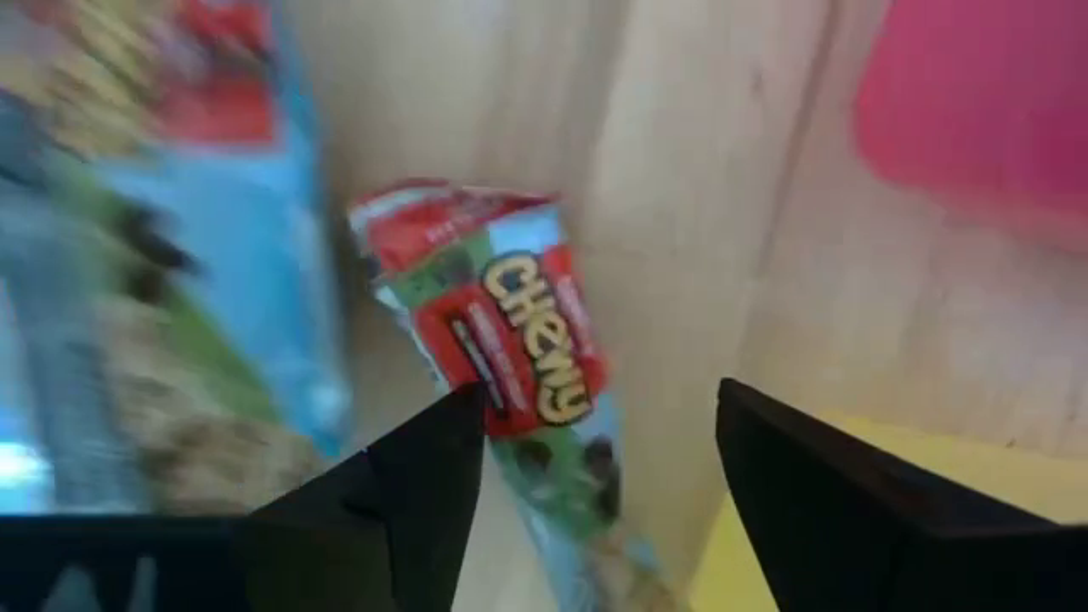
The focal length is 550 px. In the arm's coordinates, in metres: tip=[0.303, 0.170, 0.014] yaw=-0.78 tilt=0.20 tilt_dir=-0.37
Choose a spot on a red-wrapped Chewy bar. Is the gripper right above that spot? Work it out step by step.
Red-wrapped Chewy bar: pixel (519, 364)
Going straight down, the gripper lands at: (599, 402)
Gap right in the picture ≈ -0.016 m
Gap up in the picture ≈ 0.011 m
Picture right, in the arm's axes = (cos(yaw), sin(yaw)) = (cos(-0.78), sin(-0.78)) = (0.711, -0.703)
Picture up, in the arm's axes = (-sin(yaw), cos(yaw)) = (0.703, 0.711)
Move = gap right * picture right + gap up * picture up = -0.016 * (0.711, -0.703) + 0.011 * (0.703, 0.711) = (-0.004, 0.019) m
Goal = tip + move = (0.303, 0.170) + (-0.004, 0.019) = (0.299, 0.189) m
Distance to move = sqrt((-0.004)^2 + 0.019^2) = 0.019 m
Lined up (within 0.02 m)? 0.019 < 0.02, so yes
